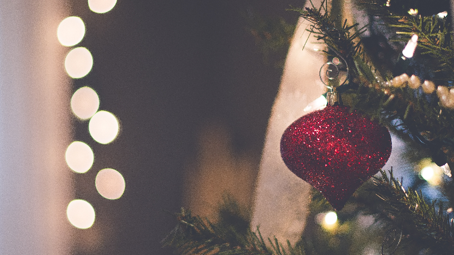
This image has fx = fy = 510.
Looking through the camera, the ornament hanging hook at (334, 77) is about 351 mm away.
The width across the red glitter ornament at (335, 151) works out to 71 mm.
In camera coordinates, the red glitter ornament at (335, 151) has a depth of 326 mm.
